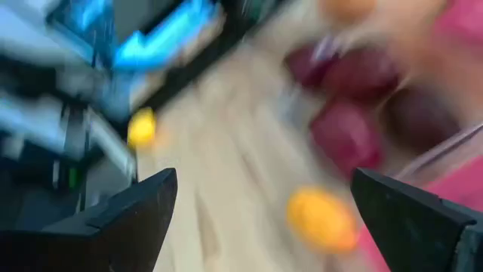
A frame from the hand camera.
For my lab report, what is the width of the yellow fruit seen at x=141, y=131?

5.4cm

